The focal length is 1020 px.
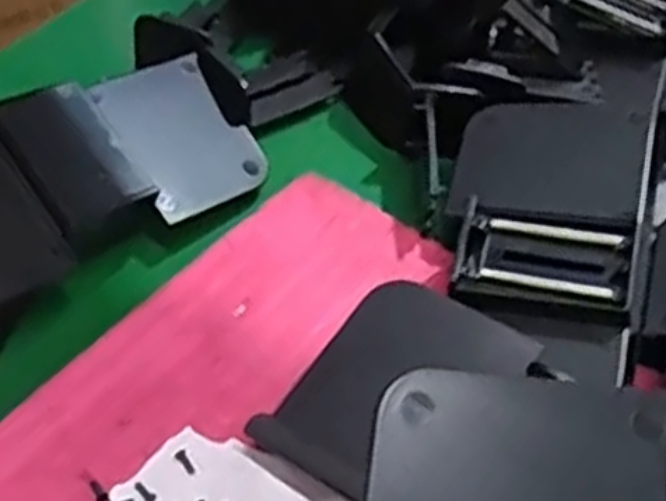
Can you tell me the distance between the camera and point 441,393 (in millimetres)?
242

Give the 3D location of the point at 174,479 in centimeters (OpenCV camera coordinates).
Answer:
(-5.0, 7.2, 32.4)

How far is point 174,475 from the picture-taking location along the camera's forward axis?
1.066ft

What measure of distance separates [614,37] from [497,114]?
0.10m

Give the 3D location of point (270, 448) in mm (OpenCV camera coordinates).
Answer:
(-20, 65, 336)

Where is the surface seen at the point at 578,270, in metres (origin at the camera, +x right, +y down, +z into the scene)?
(0.084, 0.007, 0.360)

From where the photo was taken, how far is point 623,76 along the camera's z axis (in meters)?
0.46

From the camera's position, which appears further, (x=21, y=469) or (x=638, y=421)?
(x=21, y=469)

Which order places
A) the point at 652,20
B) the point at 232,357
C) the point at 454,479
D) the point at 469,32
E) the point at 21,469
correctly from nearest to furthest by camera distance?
the point at 454,479
the point at 21,469
the point at 232,357
the point at 469,32
the point at 652,20

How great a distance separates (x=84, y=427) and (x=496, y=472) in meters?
0.15

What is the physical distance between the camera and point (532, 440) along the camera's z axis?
0.24m

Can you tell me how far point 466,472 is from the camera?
9.41 inches

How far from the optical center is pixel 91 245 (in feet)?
1.26

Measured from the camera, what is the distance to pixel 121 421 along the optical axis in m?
0.34

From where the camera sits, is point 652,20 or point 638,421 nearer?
point 638,421

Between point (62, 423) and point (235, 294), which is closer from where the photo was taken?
point (62, 423)

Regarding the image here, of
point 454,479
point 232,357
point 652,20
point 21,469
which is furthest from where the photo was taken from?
point 652,20

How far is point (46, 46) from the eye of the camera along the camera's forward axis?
0.49 metres

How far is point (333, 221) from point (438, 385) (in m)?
0.17

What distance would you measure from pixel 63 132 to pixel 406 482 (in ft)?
0.70

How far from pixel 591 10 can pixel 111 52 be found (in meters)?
0.24

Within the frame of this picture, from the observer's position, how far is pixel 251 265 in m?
0.39
